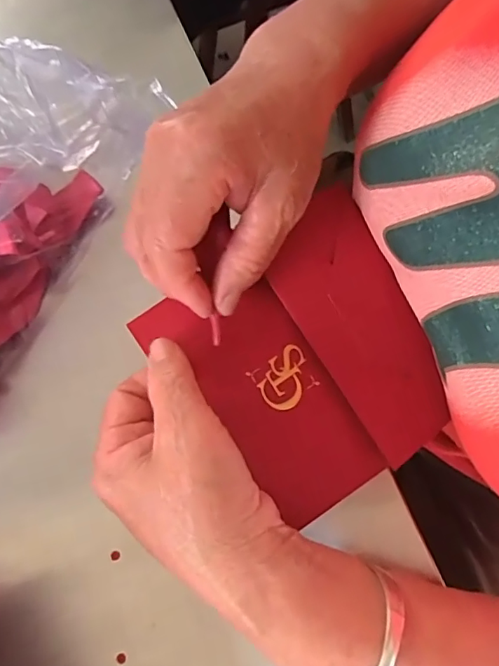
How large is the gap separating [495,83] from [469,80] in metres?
0.01

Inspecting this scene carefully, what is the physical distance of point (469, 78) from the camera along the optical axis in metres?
0.20

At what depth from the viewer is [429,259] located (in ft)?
0.77

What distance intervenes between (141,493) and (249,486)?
44 millimetres

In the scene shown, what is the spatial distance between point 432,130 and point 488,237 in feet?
0.18

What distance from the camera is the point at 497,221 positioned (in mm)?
202

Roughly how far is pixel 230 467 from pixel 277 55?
18.2cm

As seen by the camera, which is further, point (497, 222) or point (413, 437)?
point (413, 437)

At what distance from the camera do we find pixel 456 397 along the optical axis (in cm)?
23.5

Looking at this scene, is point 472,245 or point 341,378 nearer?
point 472,245

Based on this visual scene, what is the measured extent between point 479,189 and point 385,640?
17.8 cm

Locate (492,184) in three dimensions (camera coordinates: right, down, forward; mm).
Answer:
(93, -57, 194)

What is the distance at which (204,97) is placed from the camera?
20.9 centimetres

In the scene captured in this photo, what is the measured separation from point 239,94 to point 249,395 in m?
0.14

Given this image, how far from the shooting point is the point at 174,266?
213mm

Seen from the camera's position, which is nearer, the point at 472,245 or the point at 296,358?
the point at 472,245

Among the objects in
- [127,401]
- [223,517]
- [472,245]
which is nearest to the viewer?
[223,517]

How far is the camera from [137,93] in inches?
13.90

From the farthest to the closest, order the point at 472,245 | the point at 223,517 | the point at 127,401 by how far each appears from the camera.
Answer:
the point at 127,401
the point at 472,245
the point at 223,517

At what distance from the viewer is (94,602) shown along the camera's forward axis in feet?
0.89

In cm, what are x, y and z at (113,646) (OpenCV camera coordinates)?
(-7.1, 16.3, 26.5)

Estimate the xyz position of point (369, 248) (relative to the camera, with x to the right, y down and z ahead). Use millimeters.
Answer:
(63, -44, 266)

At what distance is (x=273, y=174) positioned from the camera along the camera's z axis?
0.22m
